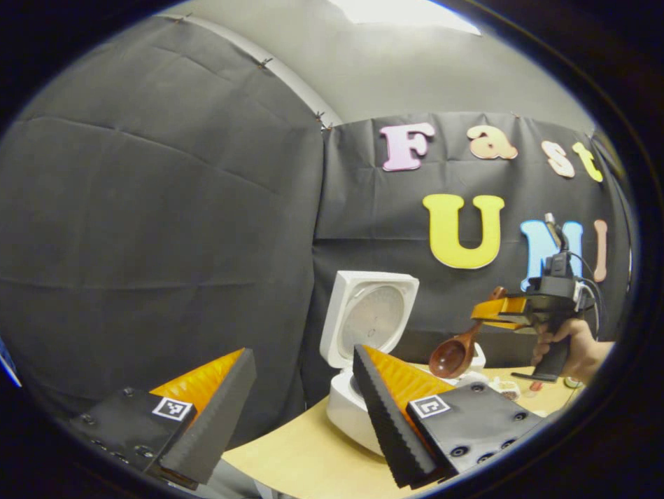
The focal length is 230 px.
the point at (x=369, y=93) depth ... 2058 mm
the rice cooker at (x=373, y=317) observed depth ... 498 mm
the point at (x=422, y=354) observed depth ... 801 mm
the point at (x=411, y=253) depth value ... 900 mm
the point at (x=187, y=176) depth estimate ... 501 mm
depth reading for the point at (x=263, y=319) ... 803 mm
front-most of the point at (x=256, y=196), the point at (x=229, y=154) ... the point at (x=229, y=154)
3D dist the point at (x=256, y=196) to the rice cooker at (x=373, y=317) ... 622 mm
